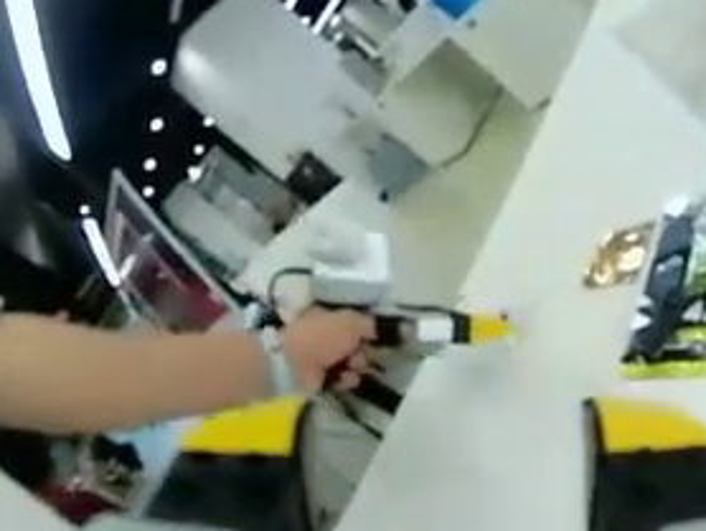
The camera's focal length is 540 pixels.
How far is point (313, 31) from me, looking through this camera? around 4497 mm
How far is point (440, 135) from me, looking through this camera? around 3606 mm
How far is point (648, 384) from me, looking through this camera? around 302 mm
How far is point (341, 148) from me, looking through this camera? around 4495 mm
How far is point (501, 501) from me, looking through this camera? around 357 mm
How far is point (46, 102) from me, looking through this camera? around 2948 mm
